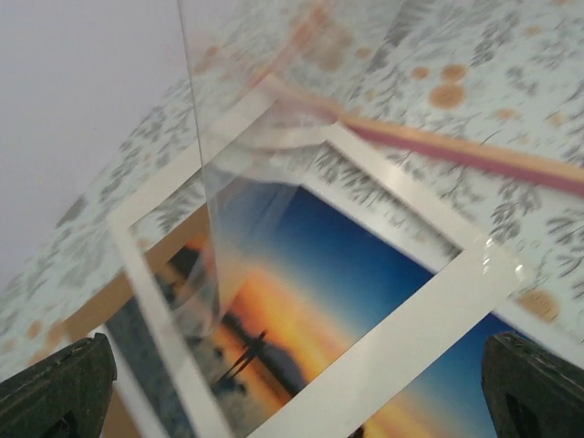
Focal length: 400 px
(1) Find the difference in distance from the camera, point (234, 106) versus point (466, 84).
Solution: 11 cm
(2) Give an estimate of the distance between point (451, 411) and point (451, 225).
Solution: 16 cm
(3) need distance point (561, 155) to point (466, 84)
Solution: 14 cm
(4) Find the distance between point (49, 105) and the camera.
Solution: 51 cm
